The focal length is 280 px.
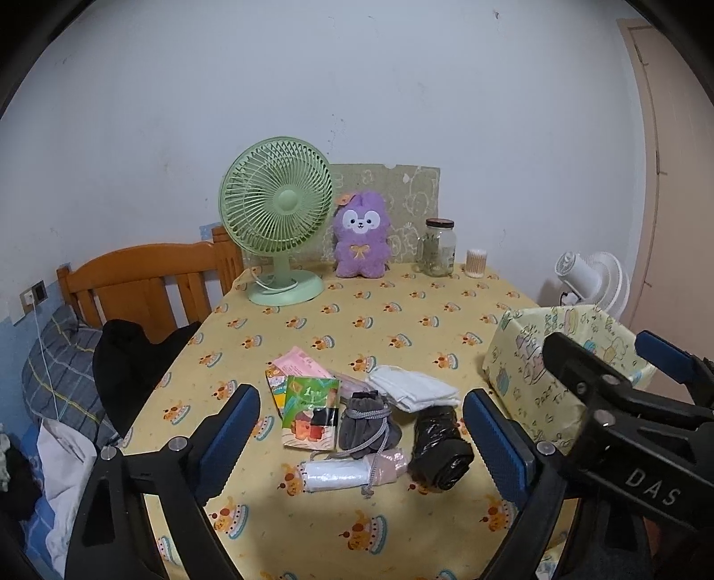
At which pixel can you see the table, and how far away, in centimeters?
[401,321], 47.4 centimeters

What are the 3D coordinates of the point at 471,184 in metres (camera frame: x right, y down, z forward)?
(0.316, -0.360, 0.676)

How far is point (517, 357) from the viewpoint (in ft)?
0.832

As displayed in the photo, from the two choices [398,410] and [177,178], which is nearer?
[398,410]

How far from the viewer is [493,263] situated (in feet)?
2.581

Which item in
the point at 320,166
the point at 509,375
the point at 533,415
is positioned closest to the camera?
the point at 533,415

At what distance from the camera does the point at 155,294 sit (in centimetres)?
72.0

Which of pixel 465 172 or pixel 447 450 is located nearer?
pixel 447 450

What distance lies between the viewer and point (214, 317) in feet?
1.604

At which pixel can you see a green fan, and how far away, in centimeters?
[279, 222], 42.9 centimeters

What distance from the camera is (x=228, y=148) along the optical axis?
580 millimetres

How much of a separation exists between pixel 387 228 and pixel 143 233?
0.757m

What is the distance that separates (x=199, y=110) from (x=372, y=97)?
1.579ft

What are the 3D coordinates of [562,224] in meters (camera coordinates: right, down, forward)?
(0.700, -0.303, 0.731)

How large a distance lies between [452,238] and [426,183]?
17.7 centimetres

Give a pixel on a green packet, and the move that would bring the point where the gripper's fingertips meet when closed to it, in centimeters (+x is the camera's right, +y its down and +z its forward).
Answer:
(309, 412), offset (-4.7, 6.0, 11.3)

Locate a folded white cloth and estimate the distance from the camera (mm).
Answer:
(412,393), 253 mm

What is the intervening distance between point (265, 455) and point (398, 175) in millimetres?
687

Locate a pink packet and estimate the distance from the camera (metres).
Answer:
[299, 364], 0.313 metres

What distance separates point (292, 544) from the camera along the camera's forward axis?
0.507 ft

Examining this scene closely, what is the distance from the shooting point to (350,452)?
0.223 meters

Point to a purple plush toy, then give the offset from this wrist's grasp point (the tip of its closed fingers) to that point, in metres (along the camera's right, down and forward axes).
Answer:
(361, 241), offset (0.003, -0.200, 0.499)

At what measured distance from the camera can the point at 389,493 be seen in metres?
0.201
